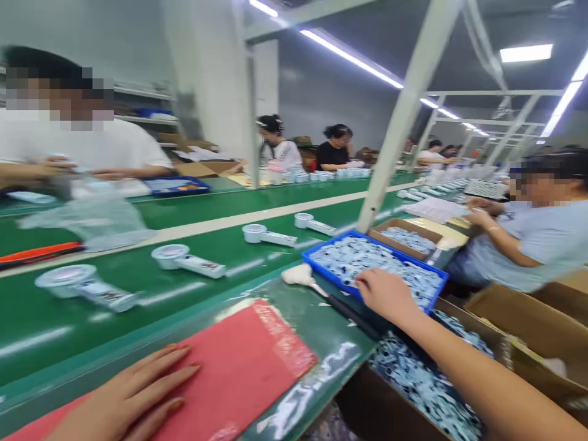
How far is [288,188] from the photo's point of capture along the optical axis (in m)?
1.292

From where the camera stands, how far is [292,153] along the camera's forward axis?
1729 mm

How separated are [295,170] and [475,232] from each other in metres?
1.180

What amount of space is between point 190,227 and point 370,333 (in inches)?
24.32

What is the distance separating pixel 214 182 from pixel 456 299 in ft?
5.243

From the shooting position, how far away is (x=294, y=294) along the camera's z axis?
442 mm

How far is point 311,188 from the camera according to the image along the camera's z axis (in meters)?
1.456

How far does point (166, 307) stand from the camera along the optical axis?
0.437 meters

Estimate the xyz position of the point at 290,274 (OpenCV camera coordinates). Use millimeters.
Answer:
(-4, 167, 464)

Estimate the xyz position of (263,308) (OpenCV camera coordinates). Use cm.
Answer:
(-5.7, 23.3, 41.0)

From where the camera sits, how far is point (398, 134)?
42.7 cm

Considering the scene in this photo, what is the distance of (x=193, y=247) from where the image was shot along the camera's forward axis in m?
0.640

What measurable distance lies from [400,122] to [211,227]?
0.666 metres

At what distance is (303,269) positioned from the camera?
1.552ft

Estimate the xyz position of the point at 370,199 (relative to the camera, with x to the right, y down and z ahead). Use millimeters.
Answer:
(228, -84, 545)

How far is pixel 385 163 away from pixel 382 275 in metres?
0.375

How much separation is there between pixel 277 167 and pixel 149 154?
605 millimetres

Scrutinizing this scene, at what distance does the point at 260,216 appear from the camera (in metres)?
0.764
